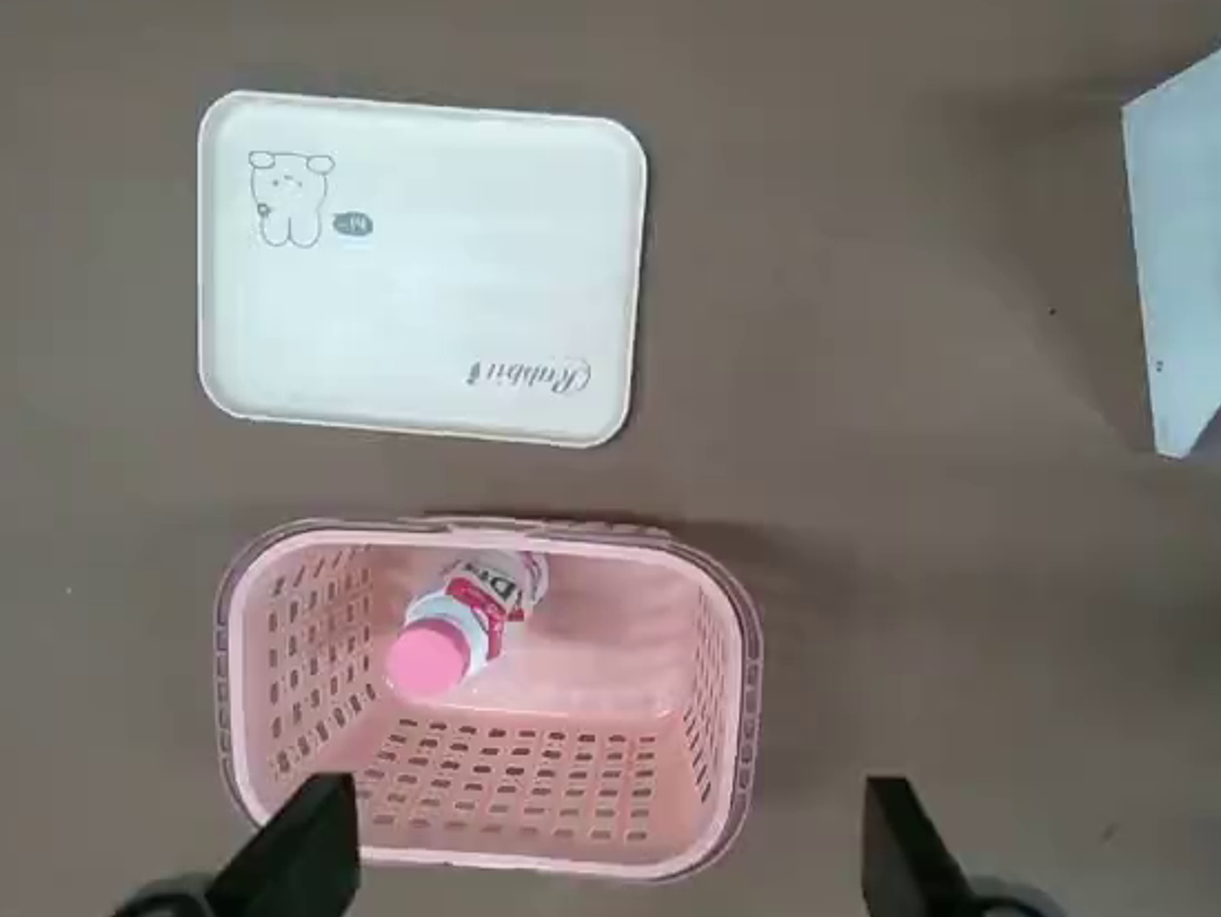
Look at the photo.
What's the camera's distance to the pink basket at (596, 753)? 61.7 cm.
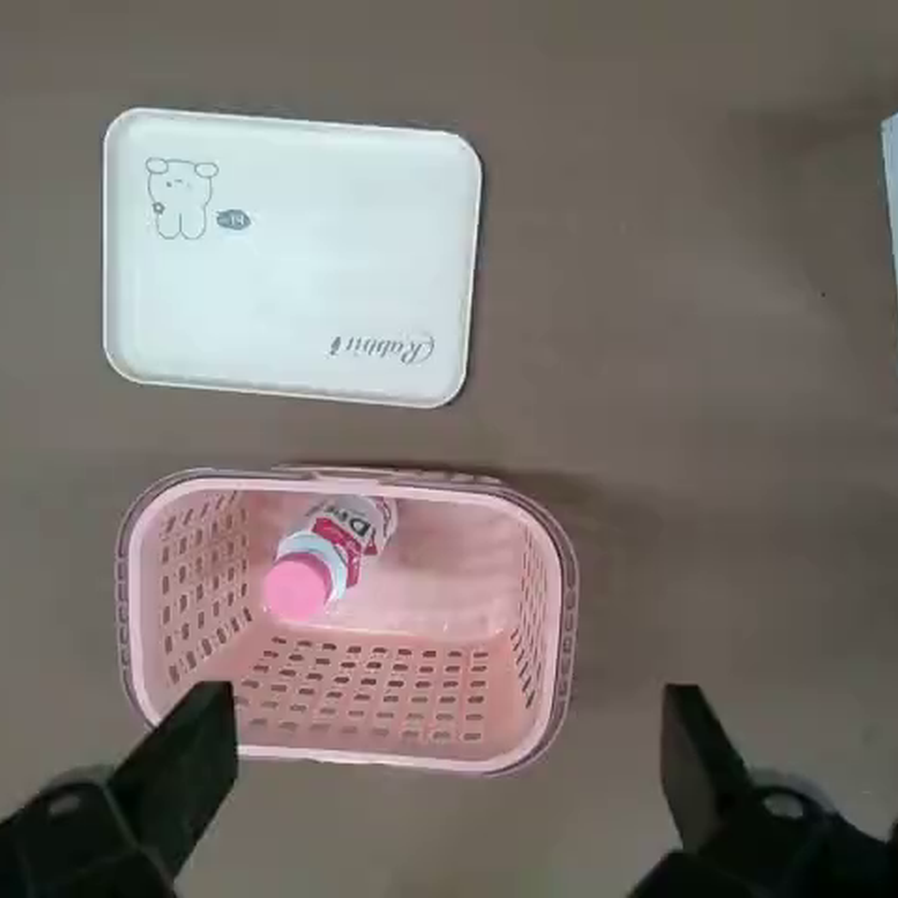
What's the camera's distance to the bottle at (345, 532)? 49.5 cm.
